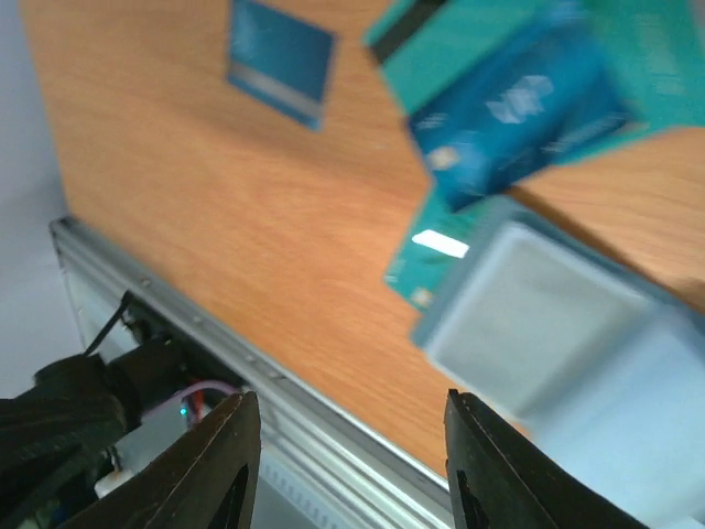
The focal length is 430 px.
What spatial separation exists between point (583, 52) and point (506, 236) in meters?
0.074

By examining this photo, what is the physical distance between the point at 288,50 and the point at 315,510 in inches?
15.34

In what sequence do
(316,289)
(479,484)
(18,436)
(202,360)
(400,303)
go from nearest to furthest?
(479,484) → (18,436) → (400,303) → (316,289) → (202,360)

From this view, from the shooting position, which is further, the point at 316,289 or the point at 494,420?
the point at 316,289

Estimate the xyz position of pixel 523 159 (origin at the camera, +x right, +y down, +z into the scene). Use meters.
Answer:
(0.074, -0.043, 0.182)

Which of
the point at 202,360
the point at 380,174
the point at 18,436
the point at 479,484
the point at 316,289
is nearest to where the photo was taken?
the point at 479,484

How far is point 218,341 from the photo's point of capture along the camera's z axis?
0.417 m

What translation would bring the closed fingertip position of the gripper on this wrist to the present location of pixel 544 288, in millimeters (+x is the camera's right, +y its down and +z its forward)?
(82, -22, 88)

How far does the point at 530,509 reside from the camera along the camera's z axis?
0.056 metres

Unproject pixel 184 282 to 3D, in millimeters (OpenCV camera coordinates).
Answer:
(-161, 21, 422)

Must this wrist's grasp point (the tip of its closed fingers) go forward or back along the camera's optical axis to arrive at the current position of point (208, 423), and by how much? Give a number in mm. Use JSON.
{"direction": "back", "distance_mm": 20}

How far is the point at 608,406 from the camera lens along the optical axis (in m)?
0.173

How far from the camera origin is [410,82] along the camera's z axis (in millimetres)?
202

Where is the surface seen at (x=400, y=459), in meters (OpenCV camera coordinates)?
(0.038, 0.147, 0.321)

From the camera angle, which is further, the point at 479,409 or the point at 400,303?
the point at 400,303

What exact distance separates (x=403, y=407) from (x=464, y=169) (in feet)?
0.540

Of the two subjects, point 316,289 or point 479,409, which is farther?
point 316,289

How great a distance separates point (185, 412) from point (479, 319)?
1.245ft

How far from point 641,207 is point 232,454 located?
0.542 feet

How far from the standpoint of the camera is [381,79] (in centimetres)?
21.1

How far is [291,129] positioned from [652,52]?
0.181m

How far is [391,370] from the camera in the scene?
0.282 metres

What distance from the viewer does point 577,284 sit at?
175 millimetres

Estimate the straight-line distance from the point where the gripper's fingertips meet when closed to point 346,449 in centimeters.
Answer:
27.4

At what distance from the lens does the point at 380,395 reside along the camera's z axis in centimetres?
29.7

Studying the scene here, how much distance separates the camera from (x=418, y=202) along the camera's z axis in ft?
0.734

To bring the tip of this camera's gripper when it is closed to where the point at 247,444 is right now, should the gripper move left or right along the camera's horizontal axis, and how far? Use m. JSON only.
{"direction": "left", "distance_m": 0.022}
